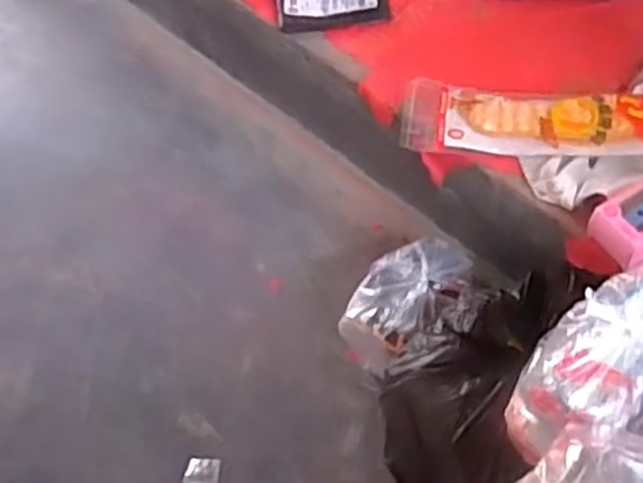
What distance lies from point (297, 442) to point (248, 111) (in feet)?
1.872

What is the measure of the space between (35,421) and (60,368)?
68mm

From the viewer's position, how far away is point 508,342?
811 mm

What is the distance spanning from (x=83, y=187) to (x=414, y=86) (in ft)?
1.624

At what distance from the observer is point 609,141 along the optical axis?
0.902m

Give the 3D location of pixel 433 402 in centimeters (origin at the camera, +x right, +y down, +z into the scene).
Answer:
(11.9, 16.8, 80.8)

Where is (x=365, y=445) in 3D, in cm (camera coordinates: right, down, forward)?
(5.5, 24.2, 93.0)

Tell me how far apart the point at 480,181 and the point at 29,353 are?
1.970 feet

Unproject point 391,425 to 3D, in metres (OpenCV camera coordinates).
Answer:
(0.081, 0.206, 0.875)

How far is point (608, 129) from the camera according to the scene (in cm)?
90.8

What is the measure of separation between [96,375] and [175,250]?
0.187 m

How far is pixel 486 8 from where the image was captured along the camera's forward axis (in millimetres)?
1103

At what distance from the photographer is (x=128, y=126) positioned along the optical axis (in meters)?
1.240

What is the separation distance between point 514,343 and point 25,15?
1.071 metres

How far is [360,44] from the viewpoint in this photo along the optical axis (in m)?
1.063

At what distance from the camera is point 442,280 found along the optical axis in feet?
3.103

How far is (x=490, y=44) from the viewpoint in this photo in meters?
1.068

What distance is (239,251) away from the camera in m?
1.091
